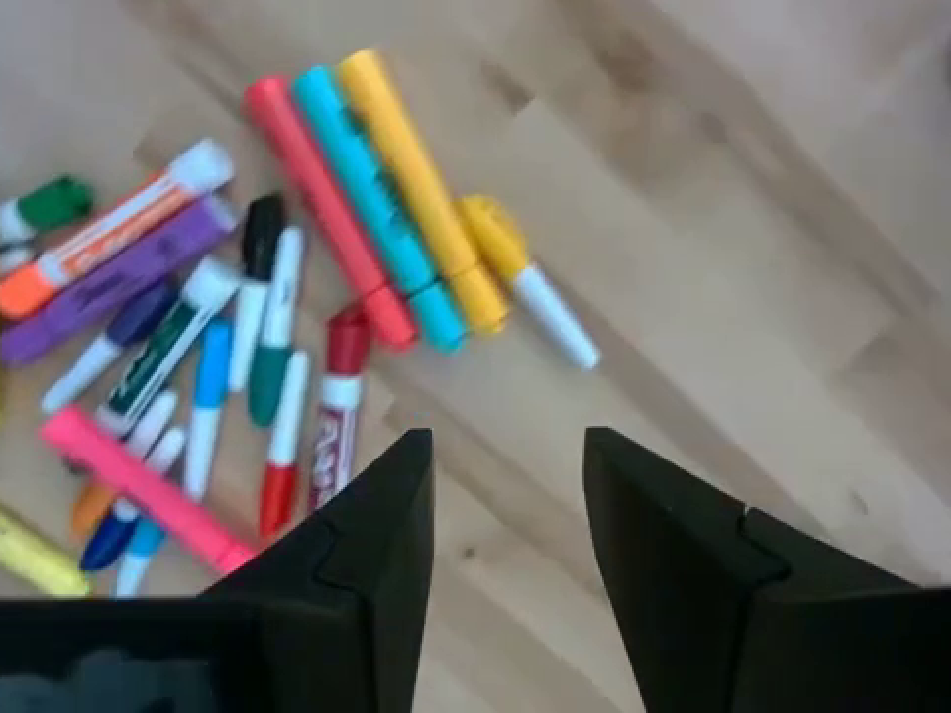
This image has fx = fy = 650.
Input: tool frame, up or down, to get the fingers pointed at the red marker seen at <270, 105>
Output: up
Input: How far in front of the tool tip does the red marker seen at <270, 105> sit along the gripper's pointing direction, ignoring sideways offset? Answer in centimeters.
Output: 17.2 centimeters
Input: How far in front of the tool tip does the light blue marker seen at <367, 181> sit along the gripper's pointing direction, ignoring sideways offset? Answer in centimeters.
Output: 16.5 centimeters
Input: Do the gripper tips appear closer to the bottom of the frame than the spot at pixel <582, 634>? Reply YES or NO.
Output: NO
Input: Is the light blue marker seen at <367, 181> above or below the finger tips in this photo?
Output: above
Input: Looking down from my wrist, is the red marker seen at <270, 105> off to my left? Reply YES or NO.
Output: YES
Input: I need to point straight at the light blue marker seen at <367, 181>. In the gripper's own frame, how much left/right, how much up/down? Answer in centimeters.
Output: 4.8 centimeters left, 3.0 centimeters up
